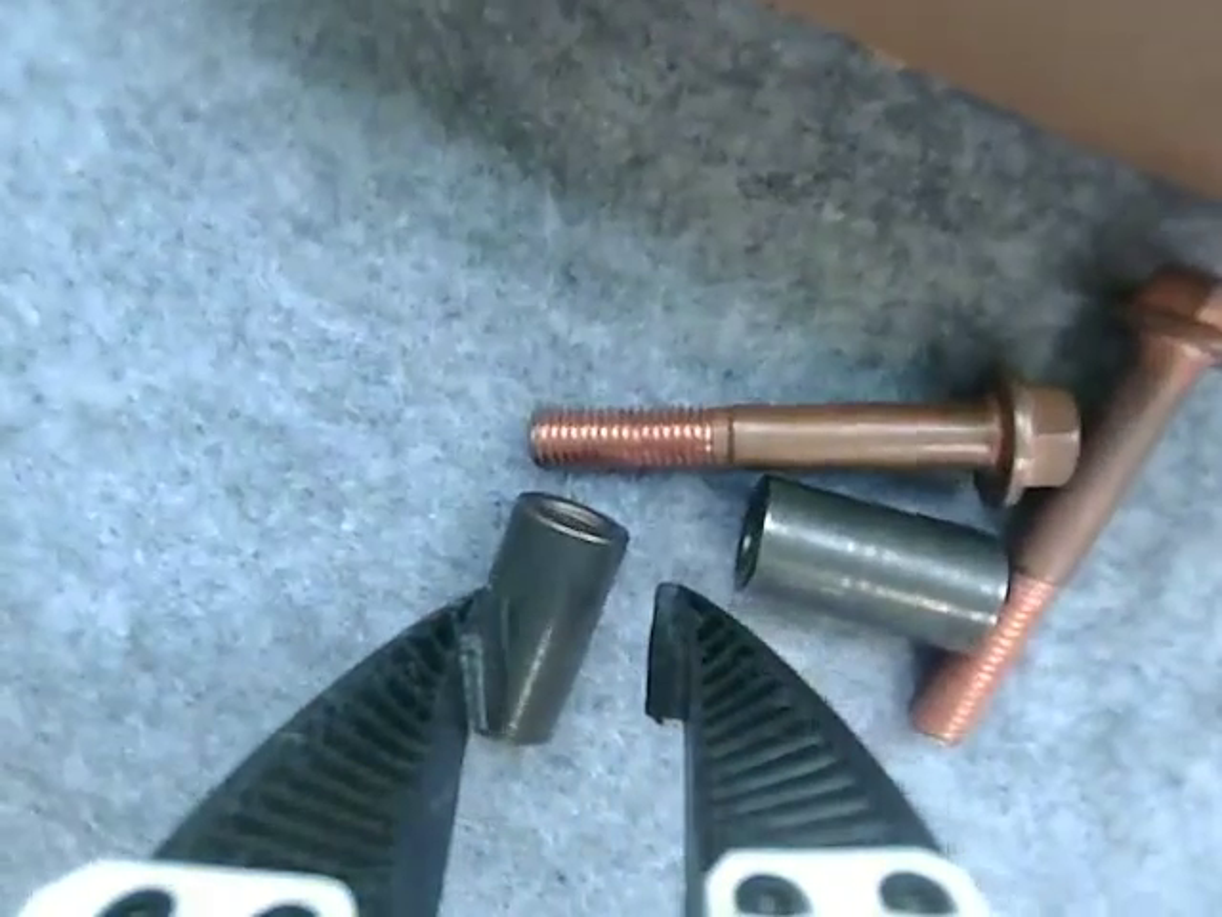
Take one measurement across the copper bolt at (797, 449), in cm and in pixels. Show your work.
True size ≈ 7.6 cm
Endpoints: (538, 463), (1079, 434)
Size in the image = √((1079 - 538)² + (463 - 434)²) = 542 px
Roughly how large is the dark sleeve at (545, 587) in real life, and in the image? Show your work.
True size ≈ 3.4 cm
Endpoints: (488, 737), (578, 504)
Size in the image = √((578 - 488)² + (737 - 504)²) = 250 px
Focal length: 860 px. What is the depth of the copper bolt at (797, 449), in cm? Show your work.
Distance from the camera = focal length · true size / size in the image = 860 · 7.6 / 542 = 12.1 cm
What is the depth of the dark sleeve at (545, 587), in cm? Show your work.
Distance from the camera = focal length · true size / size in the image = 860 · 3.4 / 250 = 11.7 cm
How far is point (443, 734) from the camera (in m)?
0.10
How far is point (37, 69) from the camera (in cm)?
13.8
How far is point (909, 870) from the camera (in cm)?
7.7
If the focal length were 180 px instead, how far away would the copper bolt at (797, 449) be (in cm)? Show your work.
Distance from the camera = focal length · true size / size in the image = 180 · 7.6 / 542 = 2.5 cm
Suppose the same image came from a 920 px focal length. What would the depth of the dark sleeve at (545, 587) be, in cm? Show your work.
Distance from the camera = focal length · true size / size in the image = 920 · 3.4 / 250 = 12.5 cm
